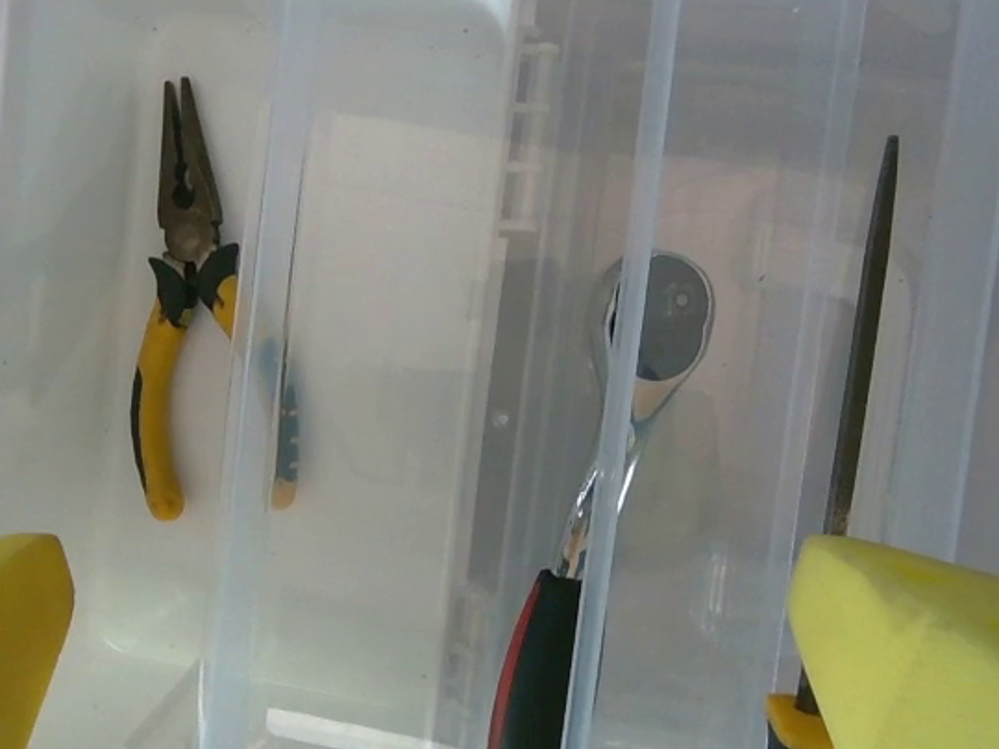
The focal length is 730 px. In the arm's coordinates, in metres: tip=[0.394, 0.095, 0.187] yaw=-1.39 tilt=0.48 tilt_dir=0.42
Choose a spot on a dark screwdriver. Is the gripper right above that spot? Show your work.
Dark screwdriver: at (861, 368)
Going straight down, the gripper lands at: (484, 408)
Error right in the image ≈ 0.077 m
Error up in the image ≈ 0.023 m
Image right, in the arm's axes = (cos(yaw), sin(yaw)) = (cos(-1.39), sin(-1.39)) = (0.180, -0.984)
Image up, in the arm's axes = (-sin(yaw), cos(yaw)) = (0.984, 0.180)
Move = error right · image right + error up · image up = 0.077 · (0.180, -0.984) + 0.023 · (0.984, 0.180) = (0.036, -0.072) m
New position = tip + move = (0.394, 0.095) + (0.036, -0.072) = (0.430, 0.023) m
Distance to move = √(0.036² + (-0.072)²) = 0.080 m
Lined up (within 0.02 m)? 0.080 ≥ 0.02, so no
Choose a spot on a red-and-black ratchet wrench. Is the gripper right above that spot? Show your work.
Red-and-black ratchet wrench: at (642, 378)
Going straight down, the gripper lands at: (484, 408)
Error right in the image ≈ 0.039 m
Error up in the image ≈ 0.019 m
Image right, in the arm's axes = (cos(yaw), sin(yaw)) = (cos(-1.39), sin(-1.39)) = (0.180, -0.984)
Image up, in the arm's axes = (-sin(yaw), cos(yaw)) = (0.984, 0.180)
Move = error right · image right + error up · image up = 0.039 · (0.180, -0.984) + 0.019 · (0.984, 0.180) = (0.026, -0.035) m
New position = tip + move = (0.394, 0.095) + (0.026, -0.035) = (0.420, 0.060) m
Distance to move = √(0.026² + (-0.035)²) = 0.044 m
Lined up (within 0.02 m)? 0.044 ≥ 0.02, so no
